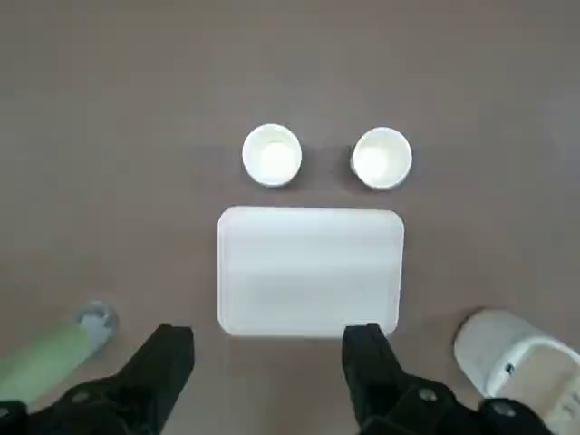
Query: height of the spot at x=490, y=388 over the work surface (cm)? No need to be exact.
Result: Its height is 12cm.
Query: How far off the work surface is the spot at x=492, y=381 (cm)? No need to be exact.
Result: Its height is 12cm.
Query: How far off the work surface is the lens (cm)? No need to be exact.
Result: The camera is at 58cm.
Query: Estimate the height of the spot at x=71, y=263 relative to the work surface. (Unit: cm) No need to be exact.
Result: It's 0cm up.
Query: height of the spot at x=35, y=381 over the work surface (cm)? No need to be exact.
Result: Its height is 17cm.
